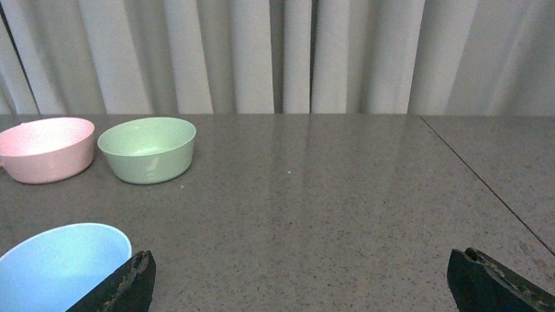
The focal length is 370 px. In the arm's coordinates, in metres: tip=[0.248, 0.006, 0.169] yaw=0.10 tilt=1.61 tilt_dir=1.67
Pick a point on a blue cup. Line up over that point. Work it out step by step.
Blue cup: at (32, 285)
Spot straight below the gripper: below the image
Offset right in the image ~ -0.158 m
Offset up in the image ~ 0.093 m
Image right, in the arm's axes = (cos(yaw), sin(yaw)) = (cos(0.10), sin(0.10)) = (0.995, 0.100)
Image up, in the arm's axes = (-sin(yaw), cos(yaw)) = (-0.100, 0.995)
Move = offset right * image right + offset up * image up = -0.158 * (0.995, 0.100) + 0.093 * (-0.100, 0.995) = (-0.167, 0.077) m
Goal = tip + move = (0.248, 0.006) + (-0.167, 0.077) = (0.081, 0.083) m
Length of the move = sqrt((-0.167)**2 + 0.077**2) = 0.184 m
Already lined up (within 0.02 m)? 0.184 >= 0.02, so no
